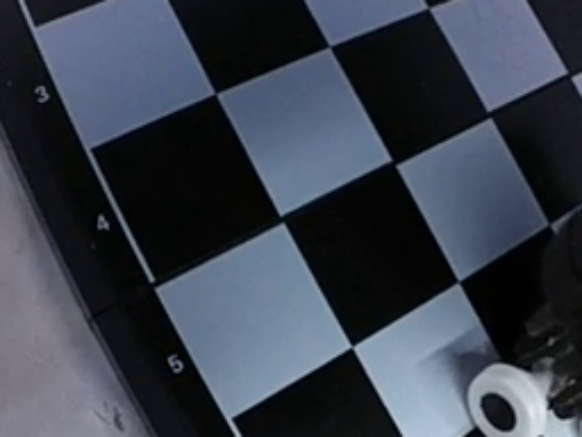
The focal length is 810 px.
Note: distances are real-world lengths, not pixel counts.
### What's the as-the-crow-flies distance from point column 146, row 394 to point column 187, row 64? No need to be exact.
Roughly 7 cm.

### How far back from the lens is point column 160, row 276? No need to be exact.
Roughly 17 cm.

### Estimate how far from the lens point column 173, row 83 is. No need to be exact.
Roughly 18 cm.

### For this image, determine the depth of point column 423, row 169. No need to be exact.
Roughly 19 cm.

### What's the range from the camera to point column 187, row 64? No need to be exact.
Roughly 18 cm.

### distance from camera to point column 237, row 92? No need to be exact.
Roughly 18 cm.

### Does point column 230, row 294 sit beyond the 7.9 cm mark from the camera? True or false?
True.

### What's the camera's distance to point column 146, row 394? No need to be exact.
Roughly 16 cm.

